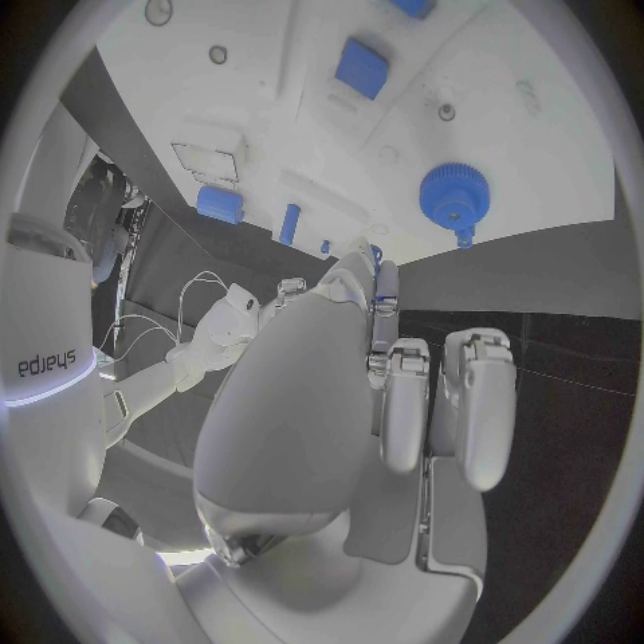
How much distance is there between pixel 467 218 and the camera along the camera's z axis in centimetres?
11.5

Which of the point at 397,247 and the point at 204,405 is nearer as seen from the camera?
the point at 397,247

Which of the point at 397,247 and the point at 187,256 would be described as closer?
the point at 397,247

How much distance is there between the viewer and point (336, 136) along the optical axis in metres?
0.104

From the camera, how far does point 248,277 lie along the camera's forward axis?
1.057 meters

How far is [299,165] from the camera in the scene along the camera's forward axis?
149 mm

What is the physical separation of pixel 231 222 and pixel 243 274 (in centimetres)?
92.0

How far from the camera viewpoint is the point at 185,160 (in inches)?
4.77

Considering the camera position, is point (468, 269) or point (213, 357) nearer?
point (468, 269)

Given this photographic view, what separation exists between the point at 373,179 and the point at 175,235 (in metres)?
1.338

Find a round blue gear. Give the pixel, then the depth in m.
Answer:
[454, 197], 0.108 m

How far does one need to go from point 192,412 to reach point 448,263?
4.849 ft

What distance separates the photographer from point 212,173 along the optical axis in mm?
147

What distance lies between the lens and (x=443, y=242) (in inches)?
7.73

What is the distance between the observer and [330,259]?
38.2cm

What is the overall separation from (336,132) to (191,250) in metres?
1.279

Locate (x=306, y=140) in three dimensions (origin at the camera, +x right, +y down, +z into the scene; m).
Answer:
(-0.016, -0.118, 0.119)

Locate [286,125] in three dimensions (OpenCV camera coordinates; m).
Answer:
(-0.031, -0.122, 0.108)
